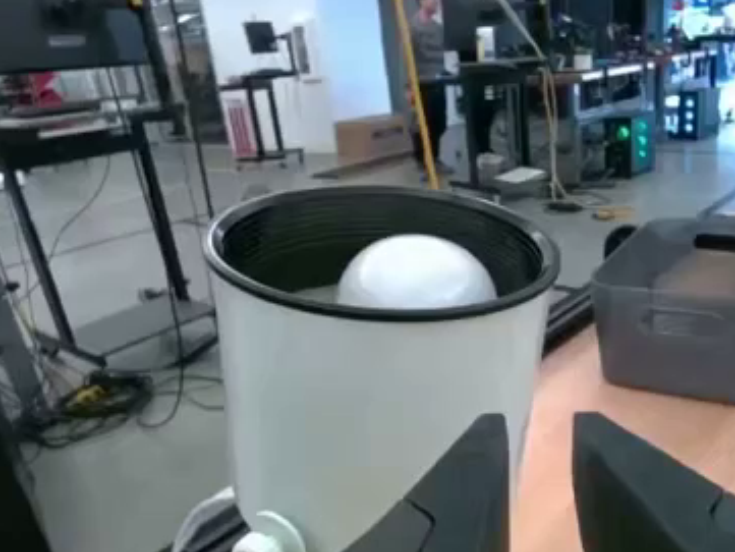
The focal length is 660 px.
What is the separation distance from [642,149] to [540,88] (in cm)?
97.9

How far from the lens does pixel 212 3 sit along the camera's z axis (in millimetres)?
5793

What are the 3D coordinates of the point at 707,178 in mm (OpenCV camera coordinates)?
(2409, -705, 4414)

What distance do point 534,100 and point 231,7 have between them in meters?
2.710

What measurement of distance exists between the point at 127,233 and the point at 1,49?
99.72 inches

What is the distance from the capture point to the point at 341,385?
171 mm

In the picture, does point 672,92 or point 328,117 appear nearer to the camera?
point 672,92

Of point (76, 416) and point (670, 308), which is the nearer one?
point (670, 308)

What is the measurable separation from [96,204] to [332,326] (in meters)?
5.185

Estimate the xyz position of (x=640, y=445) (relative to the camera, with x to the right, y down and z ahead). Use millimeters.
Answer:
(37, 23, 84)

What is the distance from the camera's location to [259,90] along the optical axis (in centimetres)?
604.9

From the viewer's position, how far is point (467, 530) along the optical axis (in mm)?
64

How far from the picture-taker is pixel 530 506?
0.354 m

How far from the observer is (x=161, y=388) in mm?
2564

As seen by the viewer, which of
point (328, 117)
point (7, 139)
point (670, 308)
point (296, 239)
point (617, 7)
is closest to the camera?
point (296, 239)

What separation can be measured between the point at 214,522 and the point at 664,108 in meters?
5.555

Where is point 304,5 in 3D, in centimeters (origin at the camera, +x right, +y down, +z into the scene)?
(-50.7, -230.4, 592.5)

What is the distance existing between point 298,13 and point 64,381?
425.2 centimetres

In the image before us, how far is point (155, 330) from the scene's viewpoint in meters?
2.854

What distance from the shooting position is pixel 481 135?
4.929m

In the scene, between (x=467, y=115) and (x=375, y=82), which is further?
(x=375, y=82)

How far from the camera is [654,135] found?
191.17 inches

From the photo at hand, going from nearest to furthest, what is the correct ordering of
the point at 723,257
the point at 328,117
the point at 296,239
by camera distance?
the point at 296,239
the point at 723,257
the point at 328,117
